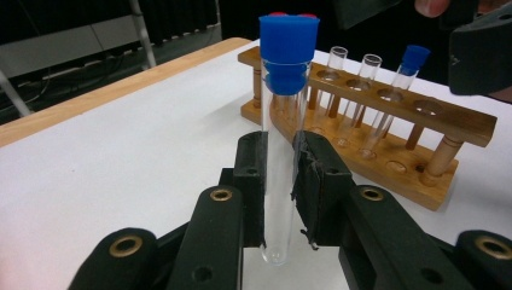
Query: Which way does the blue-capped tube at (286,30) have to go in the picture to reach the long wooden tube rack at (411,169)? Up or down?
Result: Down.
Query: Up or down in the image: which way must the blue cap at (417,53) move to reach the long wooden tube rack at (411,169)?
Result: Down.
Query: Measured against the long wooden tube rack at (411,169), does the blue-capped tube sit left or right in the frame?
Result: Left.
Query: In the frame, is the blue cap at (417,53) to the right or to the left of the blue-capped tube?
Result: Right.
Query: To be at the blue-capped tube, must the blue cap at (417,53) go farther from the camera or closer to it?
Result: Closer.
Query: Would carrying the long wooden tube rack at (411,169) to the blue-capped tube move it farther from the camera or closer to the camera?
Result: Closer.
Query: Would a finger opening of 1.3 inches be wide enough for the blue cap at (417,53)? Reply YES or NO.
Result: YES.
